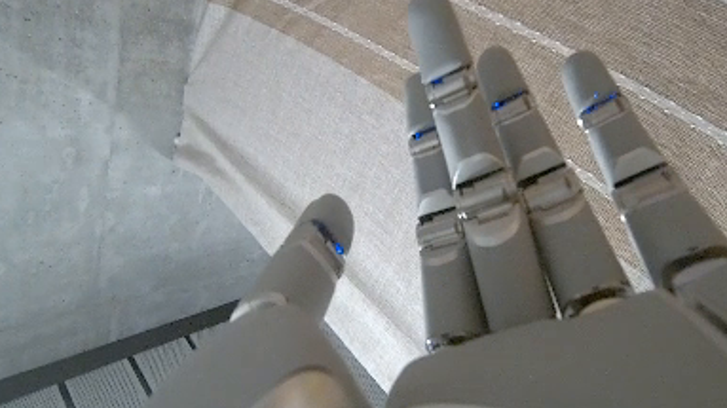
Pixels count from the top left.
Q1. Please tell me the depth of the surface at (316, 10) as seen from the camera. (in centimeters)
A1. 82.1 cm

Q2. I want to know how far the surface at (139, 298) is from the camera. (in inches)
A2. 58.4 in

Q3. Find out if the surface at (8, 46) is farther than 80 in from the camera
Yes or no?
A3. No

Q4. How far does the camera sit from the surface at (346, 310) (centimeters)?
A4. 83.6 cm

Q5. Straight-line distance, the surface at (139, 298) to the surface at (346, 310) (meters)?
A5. 0.985 m

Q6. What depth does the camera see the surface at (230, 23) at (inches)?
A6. 40.0 in

